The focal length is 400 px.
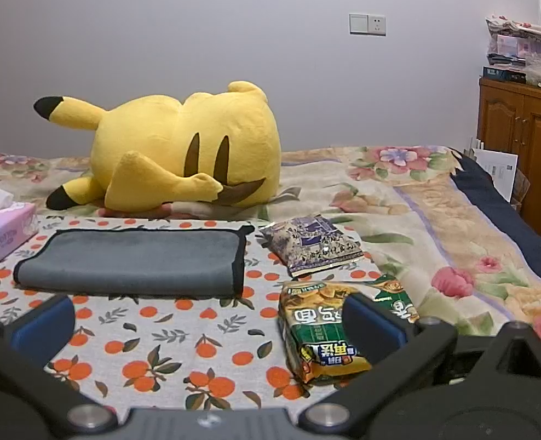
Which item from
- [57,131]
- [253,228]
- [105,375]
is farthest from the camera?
[57,131]

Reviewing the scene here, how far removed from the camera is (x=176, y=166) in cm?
73.0

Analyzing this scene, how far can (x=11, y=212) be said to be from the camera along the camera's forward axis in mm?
537

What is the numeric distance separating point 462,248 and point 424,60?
1.34m

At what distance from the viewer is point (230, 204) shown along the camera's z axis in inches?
29.30

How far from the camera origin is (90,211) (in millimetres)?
736

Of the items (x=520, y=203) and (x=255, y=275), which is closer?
(x=255, y=275)

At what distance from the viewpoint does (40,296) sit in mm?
437

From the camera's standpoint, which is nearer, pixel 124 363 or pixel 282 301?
pixel 124 363

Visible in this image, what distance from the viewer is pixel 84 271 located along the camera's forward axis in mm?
461

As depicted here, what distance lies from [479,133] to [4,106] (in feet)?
7.80

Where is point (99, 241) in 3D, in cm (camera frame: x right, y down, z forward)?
(-25.5, 3.4, 57.1)

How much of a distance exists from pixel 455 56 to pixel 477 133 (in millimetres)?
384

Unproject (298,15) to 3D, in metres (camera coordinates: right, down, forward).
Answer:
(0.145, -0.873, 1.593)

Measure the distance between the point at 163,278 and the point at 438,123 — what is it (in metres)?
1.69

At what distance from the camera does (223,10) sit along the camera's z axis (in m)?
1.57

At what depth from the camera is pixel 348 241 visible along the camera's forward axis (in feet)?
1.87

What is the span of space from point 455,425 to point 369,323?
5.7 centimetres

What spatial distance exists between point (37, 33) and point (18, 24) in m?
0.13

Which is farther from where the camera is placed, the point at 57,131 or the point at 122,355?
the point at 57,131

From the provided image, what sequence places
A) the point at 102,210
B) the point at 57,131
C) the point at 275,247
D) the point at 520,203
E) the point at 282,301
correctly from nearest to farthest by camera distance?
the point at 282,301 < the point at 275,247 < the point at 102,210 < the point at 520,203 < the point at 57,131

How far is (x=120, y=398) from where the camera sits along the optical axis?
30.8cm

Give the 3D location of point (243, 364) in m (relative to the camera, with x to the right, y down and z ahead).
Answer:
(-0.022, 0.135, 0.363)
